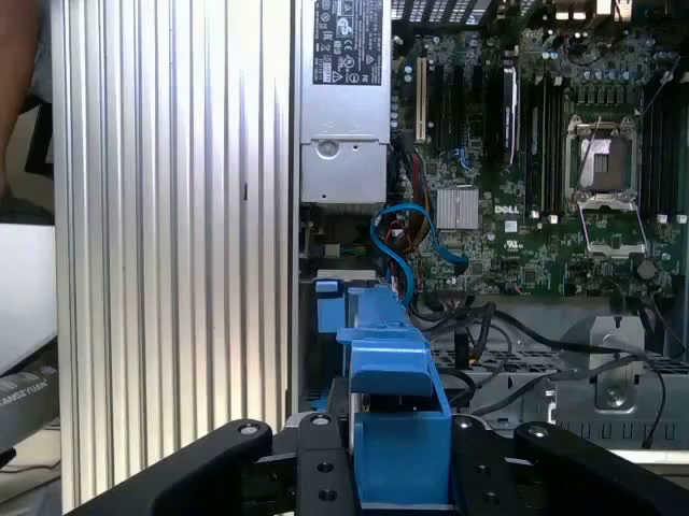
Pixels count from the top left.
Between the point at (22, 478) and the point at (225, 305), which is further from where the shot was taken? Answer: the point at (22, 478)
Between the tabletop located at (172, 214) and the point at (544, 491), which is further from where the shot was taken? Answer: the tabletop located at (172, 214)
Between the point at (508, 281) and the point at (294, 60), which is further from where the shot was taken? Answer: the point at (508, 281)
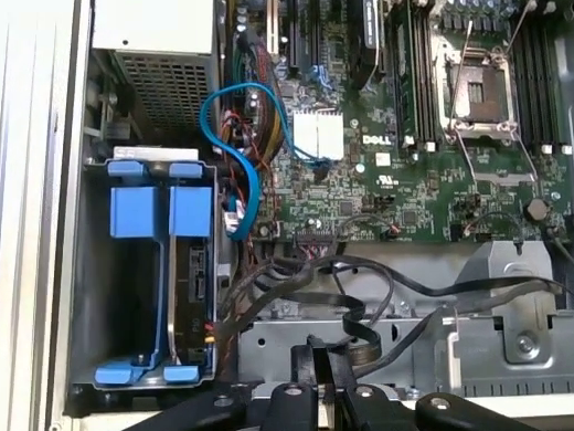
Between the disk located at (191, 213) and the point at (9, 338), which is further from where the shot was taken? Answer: the point at (9, 338)
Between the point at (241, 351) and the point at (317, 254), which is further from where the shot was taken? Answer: the point at (317, 254)
